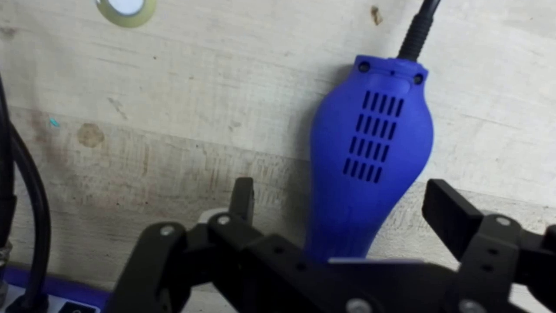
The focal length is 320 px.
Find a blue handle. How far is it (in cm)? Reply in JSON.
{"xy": [371, 131], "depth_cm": 13.6}
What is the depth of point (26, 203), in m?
0.165
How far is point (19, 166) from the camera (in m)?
0.145
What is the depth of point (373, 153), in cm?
13.7
